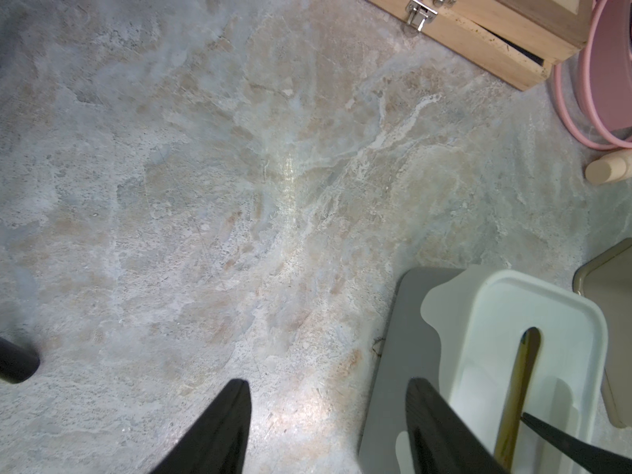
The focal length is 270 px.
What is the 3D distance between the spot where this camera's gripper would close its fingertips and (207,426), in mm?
40

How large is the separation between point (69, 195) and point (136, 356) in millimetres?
111

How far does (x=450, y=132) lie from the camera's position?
25.5cm

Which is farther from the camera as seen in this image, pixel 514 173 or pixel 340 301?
pixel 514 173

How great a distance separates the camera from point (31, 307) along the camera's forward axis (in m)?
0.178

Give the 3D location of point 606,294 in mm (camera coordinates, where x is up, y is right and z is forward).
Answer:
(-60, 326, 282)

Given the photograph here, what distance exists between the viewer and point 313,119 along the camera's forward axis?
0.224m

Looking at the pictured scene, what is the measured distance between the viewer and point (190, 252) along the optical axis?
0.656 ft

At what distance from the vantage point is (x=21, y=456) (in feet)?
0.570

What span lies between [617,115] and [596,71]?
50 millimetres

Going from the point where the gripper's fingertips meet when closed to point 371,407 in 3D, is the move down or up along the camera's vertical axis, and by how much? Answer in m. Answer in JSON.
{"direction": "down", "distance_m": 0.083}

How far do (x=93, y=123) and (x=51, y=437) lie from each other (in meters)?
0.196

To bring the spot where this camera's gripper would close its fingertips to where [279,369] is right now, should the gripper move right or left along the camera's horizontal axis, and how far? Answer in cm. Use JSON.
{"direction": "left", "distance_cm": 3.3}

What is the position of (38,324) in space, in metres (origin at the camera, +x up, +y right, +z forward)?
(-0.053, -0.179, 0.178)

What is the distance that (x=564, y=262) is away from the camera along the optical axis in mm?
285

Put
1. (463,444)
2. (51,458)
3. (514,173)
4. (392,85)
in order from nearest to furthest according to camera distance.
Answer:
(463,444) → (51,458) → (392,85) → (514,173)

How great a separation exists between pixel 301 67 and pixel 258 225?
12.8 centimetres

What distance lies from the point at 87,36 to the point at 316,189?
0.599ft

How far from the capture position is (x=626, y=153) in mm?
274

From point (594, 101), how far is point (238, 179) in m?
0.379

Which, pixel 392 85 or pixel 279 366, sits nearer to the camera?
pixel 279 366

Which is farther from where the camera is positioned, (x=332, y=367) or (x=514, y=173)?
(x=514, y=173)

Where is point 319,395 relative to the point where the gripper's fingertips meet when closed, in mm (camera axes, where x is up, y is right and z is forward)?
(-70, -1, 124)

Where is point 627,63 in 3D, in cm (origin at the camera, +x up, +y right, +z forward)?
(15.7, 29.9, 24.5)

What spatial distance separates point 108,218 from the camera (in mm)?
189

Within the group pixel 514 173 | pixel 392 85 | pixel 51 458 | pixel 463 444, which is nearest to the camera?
pixel 463 444

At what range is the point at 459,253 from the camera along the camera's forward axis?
0.253 m
